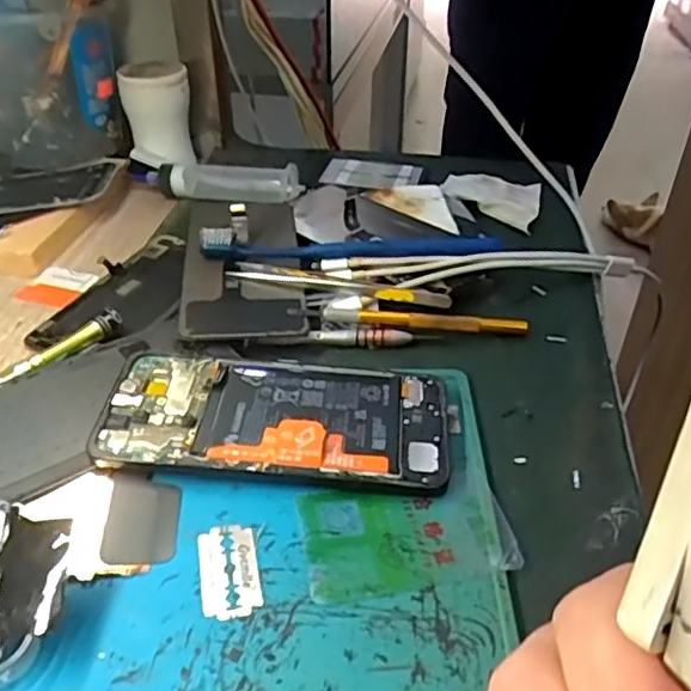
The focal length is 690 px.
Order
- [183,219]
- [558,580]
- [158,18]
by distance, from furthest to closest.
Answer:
[158,18], [183,219], [558,580]

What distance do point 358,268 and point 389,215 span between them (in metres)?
0.08

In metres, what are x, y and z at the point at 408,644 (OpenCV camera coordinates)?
(0.023, 0.108, 0.249)

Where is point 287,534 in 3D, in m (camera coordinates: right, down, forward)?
(-0.024, 0.079, 0.287)

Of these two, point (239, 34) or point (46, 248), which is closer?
point (46, 248)

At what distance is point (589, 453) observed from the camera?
0.33 meters

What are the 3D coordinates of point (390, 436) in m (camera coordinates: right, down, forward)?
(0.021, 0.042, 0.317)

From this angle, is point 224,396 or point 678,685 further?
point 224,396

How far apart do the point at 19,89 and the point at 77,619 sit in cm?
41.6

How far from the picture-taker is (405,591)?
0.27 meters

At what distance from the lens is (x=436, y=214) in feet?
1.62

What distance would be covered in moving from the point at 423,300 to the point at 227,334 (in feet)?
0.37

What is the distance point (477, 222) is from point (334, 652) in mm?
333

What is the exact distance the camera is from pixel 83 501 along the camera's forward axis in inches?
11.48

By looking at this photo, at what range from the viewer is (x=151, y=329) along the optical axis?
37.8 centimetres

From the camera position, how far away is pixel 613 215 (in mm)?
2063

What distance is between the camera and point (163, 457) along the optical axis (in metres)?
0.30

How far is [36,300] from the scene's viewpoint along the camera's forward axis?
1.420 ft

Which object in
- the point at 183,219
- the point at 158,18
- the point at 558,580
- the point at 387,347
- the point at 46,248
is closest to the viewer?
the point at 558,580

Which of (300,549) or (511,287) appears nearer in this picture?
(300,549)

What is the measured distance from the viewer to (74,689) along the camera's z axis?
0.24 meters

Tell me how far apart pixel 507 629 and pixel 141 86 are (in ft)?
1.50

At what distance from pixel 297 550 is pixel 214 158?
42.4 cm
